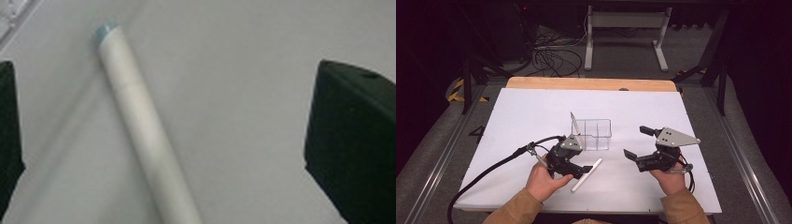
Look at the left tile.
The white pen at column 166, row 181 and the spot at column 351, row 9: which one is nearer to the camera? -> the white pen at column 166, row 181
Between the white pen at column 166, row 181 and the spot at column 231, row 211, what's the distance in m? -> 0.029 meters
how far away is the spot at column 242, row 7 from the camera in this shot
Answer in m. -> 0.217 meters
